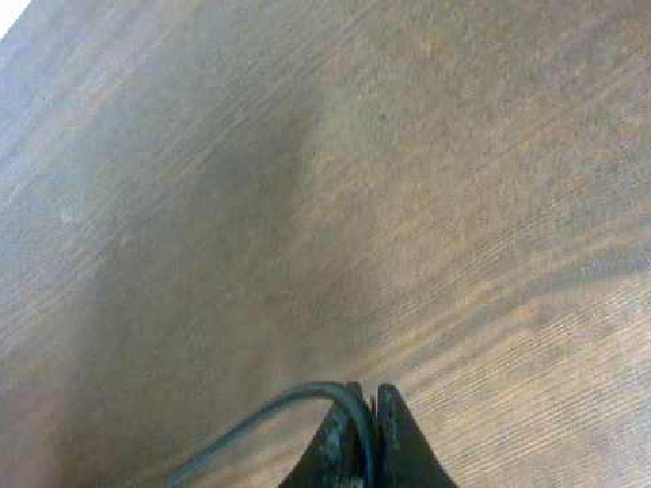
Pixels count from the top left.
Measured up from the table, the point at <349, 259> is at 0.000 meters.
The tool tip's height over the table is 0.107 meters.
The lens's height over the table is 0.197 meters.
